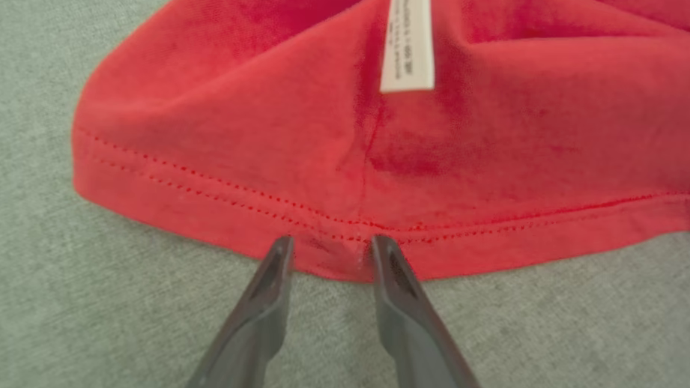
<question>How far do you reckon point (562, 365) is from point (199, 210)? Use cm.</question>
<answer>11.6 centimeters</answer>
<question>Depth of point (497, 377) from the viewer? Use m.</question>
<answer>0.102 meters</answer>
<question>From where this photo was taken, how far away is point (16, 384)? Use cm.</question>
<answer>8.4 centimeters</answer>
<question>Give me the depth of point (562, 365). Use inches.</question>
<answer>4.2 inches</answer>
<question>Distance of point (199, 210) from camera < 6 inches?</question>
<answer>yep</answer>
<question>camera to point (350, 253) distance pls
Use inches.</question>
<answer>4.2 inches</answer>
